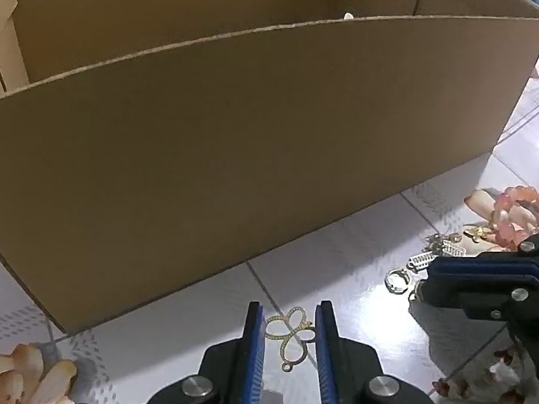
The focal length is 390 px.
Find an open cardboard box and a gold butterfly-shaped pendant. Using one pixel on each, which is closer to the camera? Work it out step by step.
Open cardboard box: pixel (226, 147), depth ≈ 12.0 cm
Gold butterfly-shaped pendant: pixel (288, 337), depth ≈ 15.8 cm
Compare the depths: 12.0 < 15.8
Closer to the camera: open cardboard box
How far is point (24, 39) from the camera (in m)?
0.210
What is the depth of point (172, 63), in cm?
8.8
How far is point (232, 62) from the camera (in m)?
0.097
